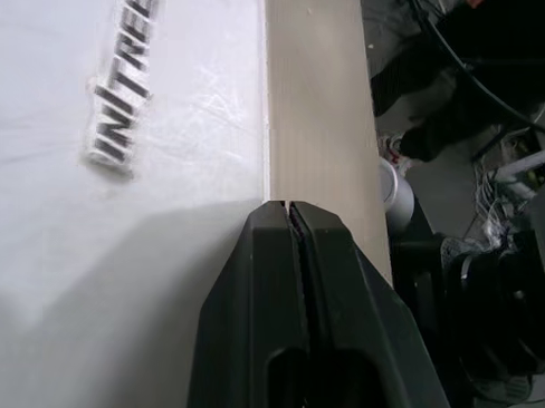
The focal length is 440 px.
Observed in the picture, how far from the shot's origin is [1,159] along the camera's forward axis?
7.6 centimetres

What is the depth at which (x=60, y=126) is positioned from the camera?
0.273 ft

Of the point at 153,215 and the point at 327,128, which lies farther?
the point at 327,128

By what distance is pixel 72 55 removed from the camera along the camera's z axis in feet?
0.295

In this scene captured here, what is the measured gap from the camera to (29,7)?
0.089 m

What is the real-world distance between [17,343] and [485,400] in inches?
12.44

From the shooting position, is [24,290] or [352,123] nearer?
[24,290]

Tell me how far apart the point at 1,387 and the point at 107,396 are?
1.7cm

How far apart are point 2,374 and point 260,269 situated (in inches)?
1.71

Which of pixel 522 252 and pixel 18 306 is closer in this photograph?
pixel 18 306

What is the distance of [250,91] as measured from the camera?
5.03 inches

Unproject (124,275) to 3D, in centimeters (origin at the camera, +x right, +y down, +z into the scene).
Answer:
(-2.8, 1.4, 8.3)

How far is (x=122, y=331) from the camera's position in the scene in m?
0.080

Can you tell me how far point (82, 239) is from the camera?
0.081 metres

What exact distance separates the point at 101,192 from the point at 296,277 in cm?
4.3

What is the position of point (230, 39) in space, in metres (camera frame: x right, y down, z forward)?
(-0.012, -0.048, 0.125)

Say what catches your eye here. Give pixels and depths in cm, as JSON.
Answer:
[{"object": "dark logo text", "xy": [124, 77], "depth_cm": 9.5}]

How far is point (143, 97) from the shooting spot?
0.317ft
